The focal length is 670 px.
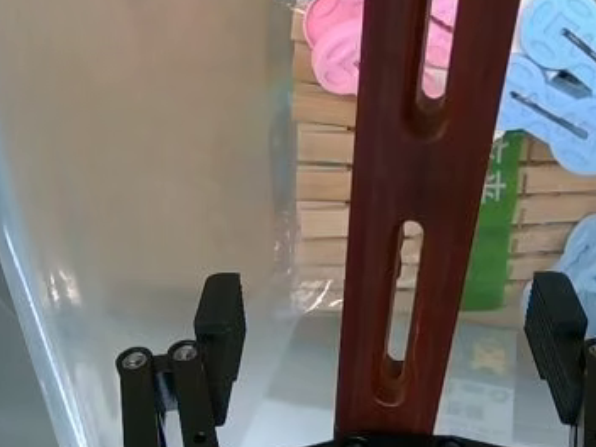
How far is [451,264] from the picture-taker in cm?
11.0

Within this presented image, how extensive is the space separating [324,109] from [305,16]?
34 mm

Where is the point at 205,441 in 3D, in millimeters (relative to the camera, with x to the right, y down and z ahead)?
(-19, 44, 136)

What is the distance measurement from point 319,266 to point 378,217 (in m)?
0.16

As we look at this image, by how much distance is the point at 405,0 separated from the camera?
0.286 ft

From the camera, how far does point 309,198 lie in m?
0.25

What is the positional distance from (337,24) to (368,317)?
0.11 meters

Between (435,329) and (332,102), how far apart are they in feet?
0.41

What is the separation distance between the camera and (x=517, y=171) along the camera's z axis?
0.24 m

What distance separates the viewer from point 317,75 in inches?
8.10

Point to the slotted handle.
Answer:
(437, 41)

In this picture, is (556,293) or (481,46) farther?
(556,293)

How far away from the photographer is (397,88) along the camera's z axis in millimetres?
91

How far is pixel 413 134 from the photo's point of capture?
0.09 metres

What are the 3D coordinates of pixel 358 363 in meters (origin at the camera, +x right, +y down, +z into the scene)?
(0.011, 0.026, 0.125)

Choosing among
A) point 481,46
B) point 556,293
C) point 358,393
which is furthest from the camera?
point 556,293

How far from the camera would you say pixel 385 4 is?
0.288 ft
